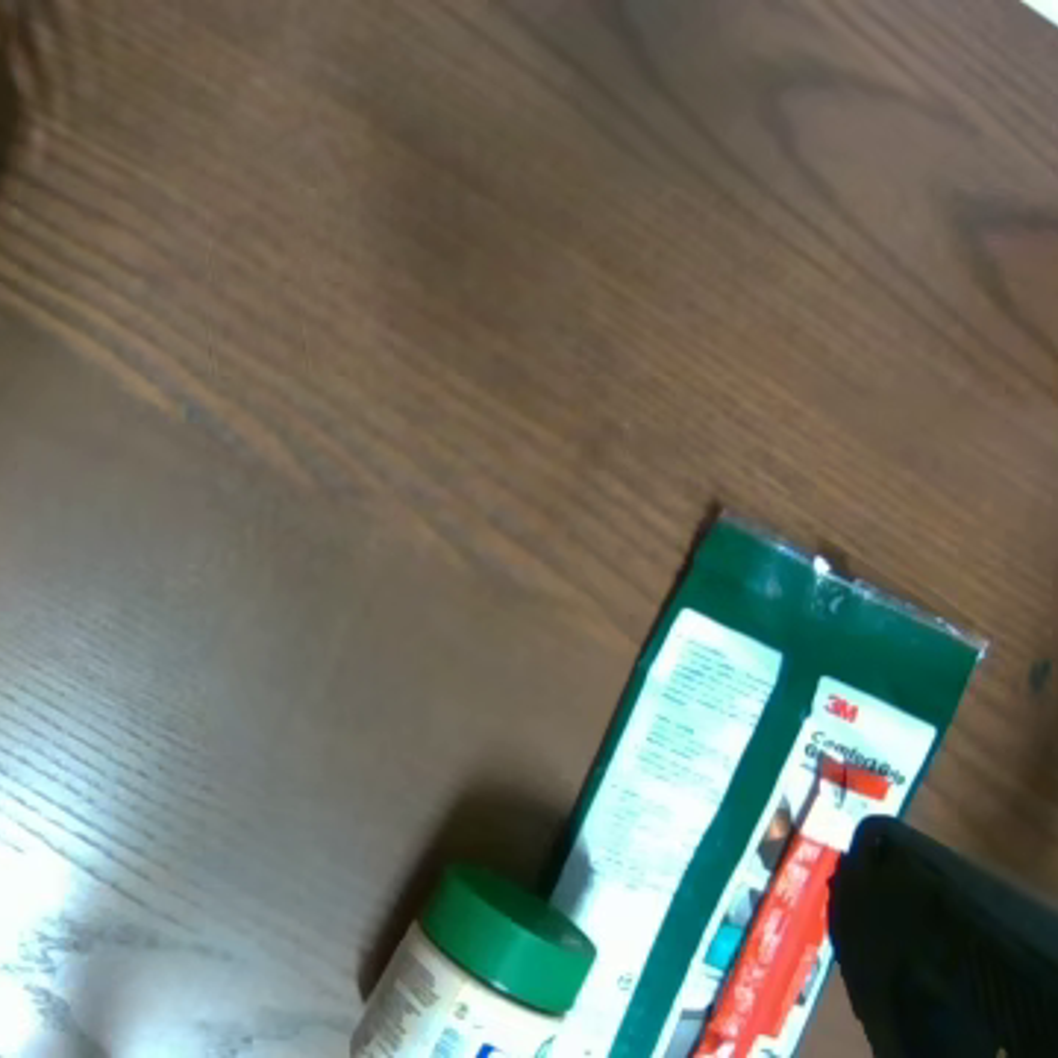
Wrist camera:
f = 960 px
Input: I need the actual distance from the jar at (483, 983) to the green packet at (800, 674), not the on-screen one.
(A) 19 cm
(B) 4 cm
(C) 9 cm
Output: A
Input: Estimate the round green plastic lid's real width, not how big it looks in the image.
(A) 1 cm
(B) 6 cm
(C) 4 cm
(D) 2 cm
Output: C
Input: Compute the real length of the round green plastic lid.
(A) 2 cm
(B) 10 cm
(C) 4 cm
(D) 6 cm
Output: D
